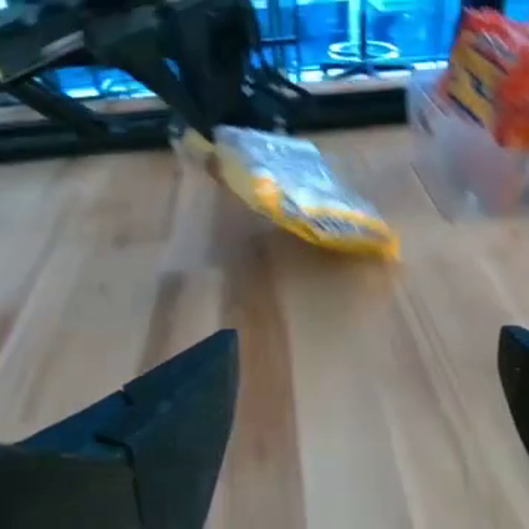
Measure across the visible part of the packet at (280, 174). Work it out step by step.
Actual size ~ 15.1 cm
Opposite edges: (215, 134), (400, 250)
Size in the image = sqrt((400 - 215)**2 + (250 - 134)**2) = 218 px
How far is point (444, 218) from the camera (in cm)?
38.0
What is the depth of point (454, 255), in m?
0.342
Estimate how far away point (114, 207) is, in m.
0.418
